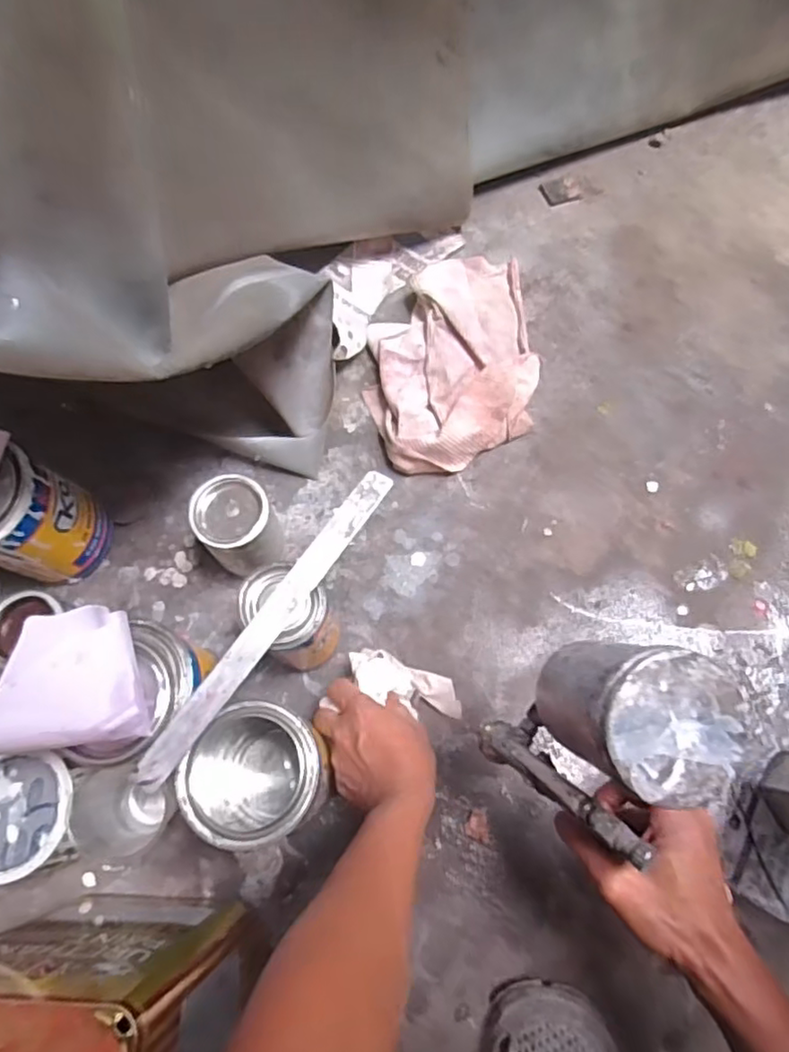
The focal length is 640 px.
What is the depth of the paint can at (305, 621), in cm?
58.2
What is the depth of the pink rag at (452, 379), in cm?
73.6
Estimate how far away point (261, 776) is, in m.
0.495
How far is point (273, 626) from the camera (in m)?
0.510
